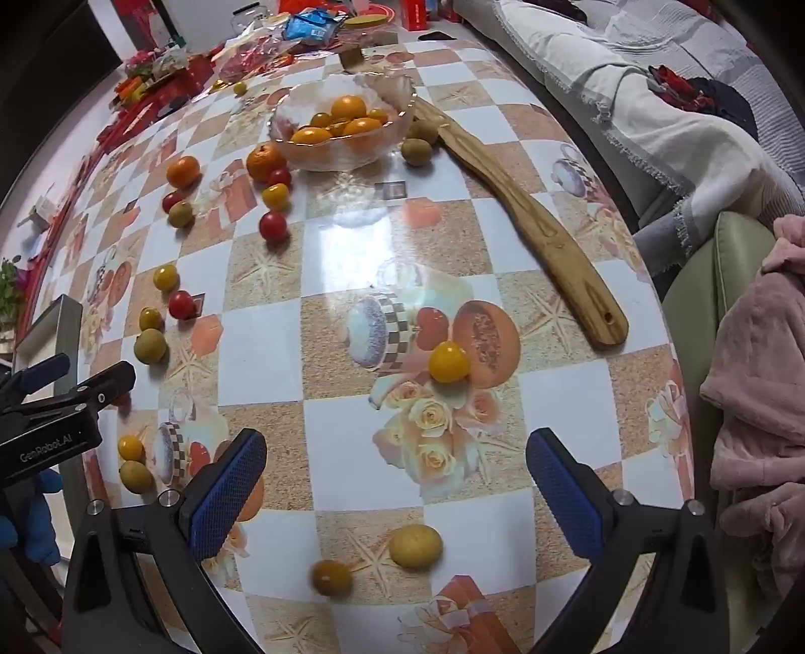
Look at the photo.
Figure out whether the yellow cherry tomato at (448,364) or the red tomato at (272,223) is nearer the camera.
the yellow cherry tomato

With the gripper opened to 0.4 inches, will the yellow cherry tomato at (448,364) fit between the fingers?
no

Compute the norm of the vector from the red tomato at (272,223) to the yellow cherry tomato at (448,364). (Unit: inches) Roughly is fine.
6 inches

